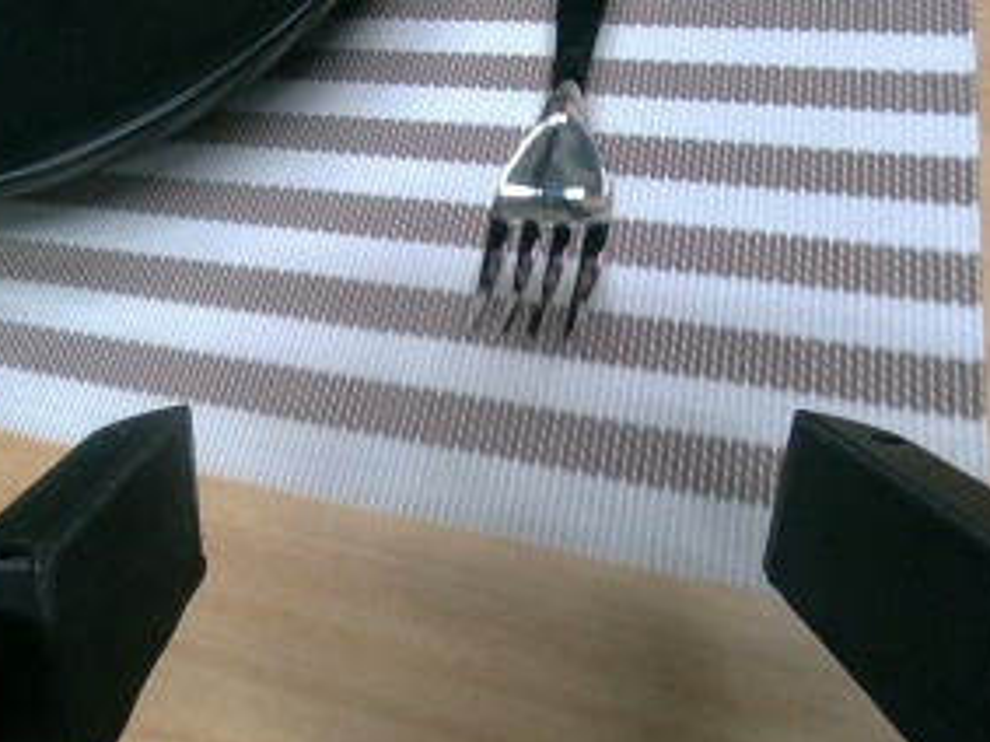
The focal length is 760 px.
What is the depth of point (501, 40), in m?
0.184
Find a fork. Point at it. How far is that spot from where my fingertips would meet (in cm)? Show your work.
Where the fingertips would meet: pixel (468, 463), depth ≈ 11.2 cm
Fork: pixel (550, 204), depth ≈ 15.4 cm
Forward = object depth − fingertip depth = 15.4 − 11.2 = 4.2 cm
Right of the fingertips ≈ 2.0 cm
Down from the fingertips ≈ -5.0 cm
Distance = √(forward² + right² + down²) = √(4.2² + 2.0² + (-5.0)²) = 6.8 cm
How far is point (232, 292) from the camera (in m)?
0.169
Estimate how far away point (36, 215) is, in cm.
19.0
